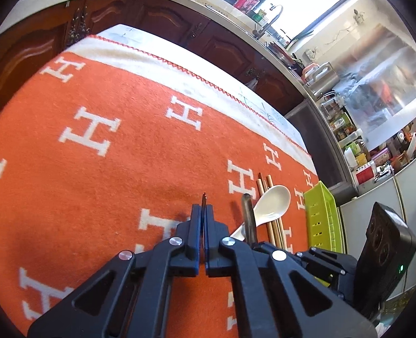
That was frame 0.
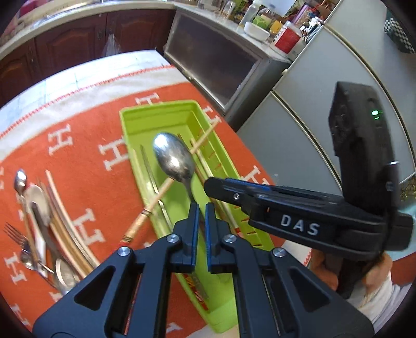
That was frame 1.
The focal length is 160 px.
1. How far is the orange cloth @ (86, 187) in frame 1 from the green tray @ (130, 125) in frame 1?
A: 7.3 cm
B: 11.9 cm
B
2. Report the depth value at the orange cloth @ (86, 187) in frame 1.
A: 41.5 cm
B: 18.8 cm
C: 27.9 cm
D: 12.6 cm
B
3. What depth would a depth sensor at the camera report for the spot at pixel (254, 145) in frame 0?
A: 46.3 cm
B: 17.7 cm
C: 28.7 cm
C
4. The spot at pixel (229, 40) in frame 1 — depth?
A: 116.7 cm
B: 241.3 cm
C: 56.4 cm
C
